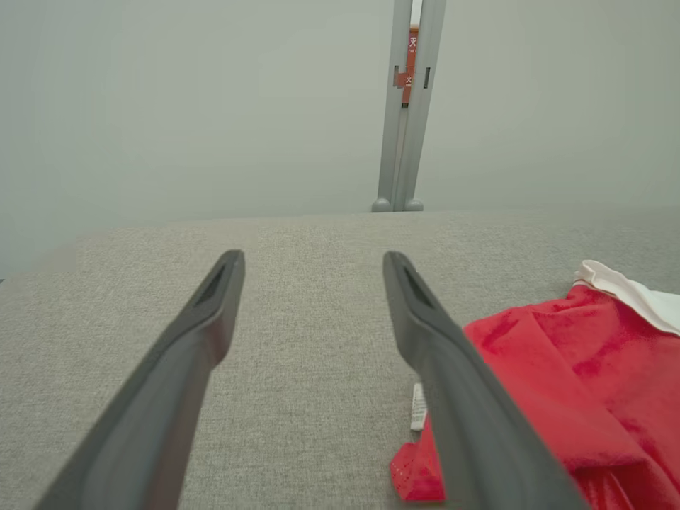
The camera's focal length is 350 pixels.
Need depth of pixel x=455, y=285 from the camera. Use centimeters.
31.3 cm

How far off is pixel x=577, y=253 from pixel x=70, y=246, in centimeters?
55.5 cm

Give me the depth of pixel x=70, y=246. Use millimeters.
372 mm

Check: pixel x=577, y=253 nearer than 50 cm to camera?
yep

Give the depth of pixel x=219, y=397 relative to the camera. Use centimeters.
21.7 cm

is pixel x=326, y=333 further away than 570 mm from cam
nope

